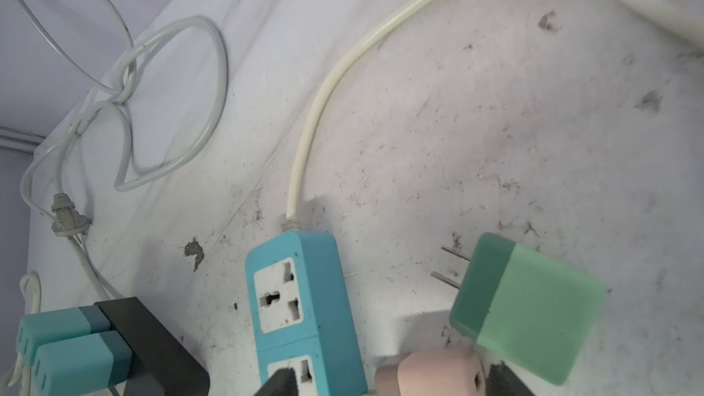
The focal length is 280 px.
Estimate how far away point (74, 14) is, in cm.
34.7
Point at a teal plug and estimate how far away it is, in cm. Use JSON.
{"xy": [81, 364], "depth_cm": 20.6}
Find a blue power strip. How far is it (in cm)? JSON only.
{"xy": [314, 336], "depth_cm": 14.7}
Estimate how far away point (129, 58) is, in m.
0.302
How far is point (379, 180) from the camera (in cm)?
17.2
